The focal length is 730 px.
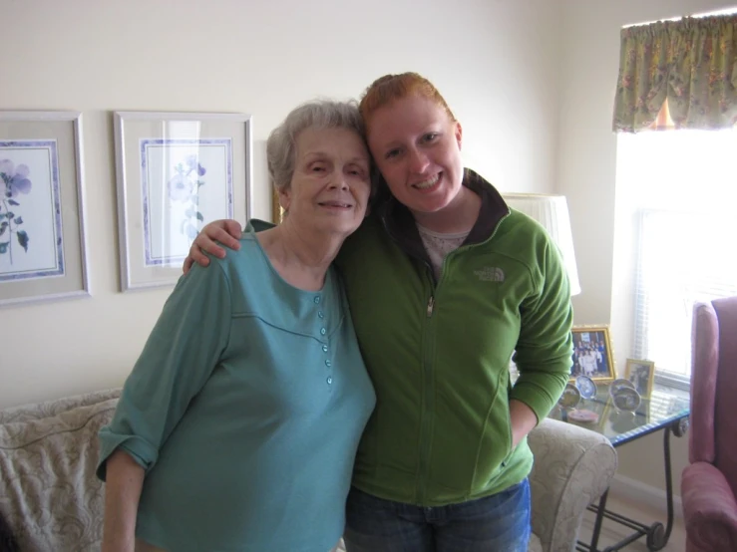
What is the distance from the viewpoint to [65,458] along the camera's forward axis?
1.91 meters

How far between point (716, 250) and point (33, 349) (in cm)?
264

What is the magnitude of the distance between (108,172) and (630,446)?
2540 mm

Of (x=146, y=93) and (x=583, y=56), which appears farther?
(x=583, y=56)

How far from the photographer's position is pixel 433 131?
4.36 feet

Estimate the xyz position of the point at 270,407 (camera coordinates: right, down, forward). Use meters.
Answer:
(-0.16, 0.21, 1.19)

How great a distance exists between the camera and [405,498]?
1354mm

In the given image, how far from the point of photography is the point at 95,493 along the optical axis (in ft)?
6.33

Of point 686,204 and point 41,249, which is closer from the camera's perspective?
point 41,249

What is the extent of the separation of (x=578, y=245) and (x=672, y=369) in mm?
696

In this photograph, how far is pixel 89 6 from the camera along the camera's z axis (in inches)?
82.1

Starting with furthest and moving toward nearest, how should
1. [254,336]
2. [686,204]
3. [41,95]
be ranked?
[686,204] > [41,95] > [254,336]

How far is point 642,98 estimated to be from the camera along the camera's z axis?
9.67 ft

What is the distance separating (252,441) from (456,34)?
7.64ft

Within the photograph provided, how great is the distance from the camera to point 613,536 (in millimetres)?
3076

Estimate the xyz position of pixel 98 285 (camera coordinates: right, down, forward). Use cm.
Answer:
(-82, 3, 222)

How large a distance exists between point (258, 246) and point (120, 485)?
0.45 metres

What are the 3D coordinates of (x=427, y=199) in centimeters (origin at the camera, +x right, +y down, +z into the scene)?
(11, -14, 134)

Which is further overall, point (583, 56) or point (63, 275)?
point (583, 56)

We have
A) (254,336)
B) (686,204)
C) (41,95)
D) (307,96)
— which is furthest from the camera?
(686,204)

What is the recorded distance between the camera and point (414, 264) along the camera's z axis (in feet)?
4.54

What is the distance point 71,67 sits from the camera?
2.08 m

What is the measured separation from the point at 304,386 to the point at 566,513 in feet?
3.96
